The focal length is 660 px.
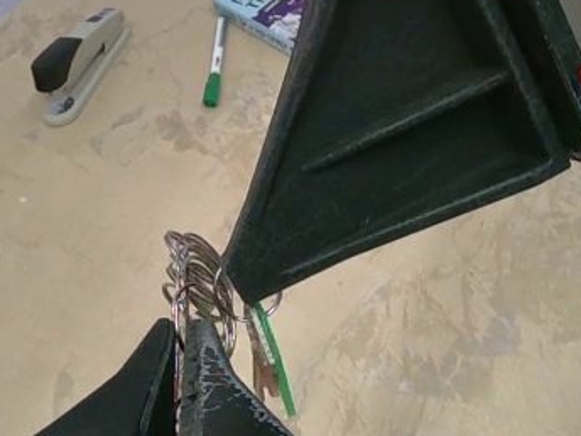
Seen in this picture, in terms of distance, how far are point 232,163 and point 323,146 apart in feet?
1.356

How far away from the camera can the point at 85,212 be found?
1.771 feet

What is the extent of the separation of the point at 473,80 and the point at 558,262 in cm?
36.5

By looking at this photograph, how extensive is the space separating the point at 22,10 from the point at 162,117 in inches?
11.63

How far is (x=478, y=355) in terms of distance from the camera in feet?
1.422

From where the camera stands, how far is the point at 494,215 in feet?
1.661

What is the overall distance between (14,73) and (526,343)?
0.559m

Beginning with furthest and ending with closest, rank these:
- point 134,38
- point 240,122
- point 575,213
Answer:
point 134,38, point 240,122, point 575,213

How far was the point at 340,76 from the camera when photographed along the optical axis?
151mm

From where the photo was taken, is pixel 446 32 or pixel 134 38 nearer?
pixel 446 32

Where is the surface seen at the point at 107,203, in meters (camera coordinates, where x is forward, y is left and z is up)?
(0.544, 0.155, 0.012)

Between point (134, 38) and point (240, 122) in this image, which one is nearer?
point (240, 122)

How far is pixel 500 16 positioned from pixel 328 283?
13.85 inches

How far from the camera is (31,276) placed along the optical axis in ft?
1.641

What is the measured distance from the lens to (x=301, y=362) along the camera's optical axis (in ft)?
1.438

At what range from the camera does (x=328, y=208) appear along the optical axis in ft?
0.525

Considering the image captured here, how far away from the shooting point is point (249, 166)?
559mm

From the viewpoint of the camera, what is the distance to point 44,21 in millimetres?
742

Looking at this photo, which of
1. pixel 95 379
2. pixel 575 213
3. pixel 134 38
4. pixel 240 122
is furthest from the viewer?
pixel 134 38

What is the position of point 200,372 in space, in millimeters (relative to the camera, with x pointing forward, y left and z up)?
(105, 15, -25)

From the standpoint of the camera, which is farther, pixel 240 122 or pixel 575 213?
pixel 240 122

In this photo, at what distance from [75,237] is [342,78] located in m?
0.418

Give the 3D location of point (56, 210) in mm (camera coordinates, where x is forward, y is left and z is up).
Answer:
(544, 200, 7)
